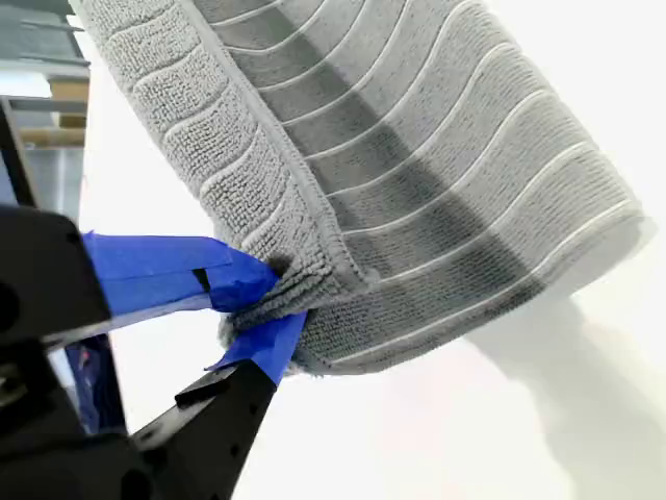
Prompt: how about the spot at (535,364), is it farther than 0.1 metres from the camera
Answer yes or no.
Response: Yes

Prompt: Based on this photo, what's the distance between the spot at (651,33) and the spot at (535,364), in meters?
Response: 0.122

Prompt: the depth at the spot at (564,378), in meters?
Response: 0.181

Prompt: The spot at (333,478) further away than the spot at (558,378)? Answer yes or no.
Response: Yes

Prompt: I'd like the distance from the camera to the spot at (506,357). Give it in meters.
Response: 0.194

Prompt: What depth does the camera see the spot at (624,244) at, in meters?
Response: 0.163

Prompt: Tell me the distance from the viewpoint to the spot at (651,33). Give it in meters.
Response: 0.149

